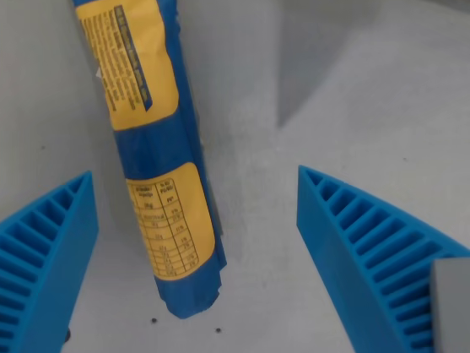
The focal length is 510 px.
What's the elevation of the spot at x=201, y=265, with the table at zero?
30mm
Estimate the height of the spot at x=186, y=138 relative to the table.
23mm
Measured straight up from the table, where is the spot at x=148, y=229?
31mm
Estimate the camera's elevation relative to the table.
214mm
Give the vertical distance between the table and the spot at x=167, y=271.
35mm
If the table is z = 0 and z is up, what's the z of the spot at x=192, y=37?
0mm
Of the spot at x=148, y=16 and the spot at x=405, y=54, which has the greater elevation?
the spot at x=148, y=16
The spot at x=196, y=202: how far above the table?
26mm
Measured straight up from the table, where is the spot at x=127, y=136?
29mm
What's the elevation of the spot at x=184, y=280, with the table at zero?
35mm
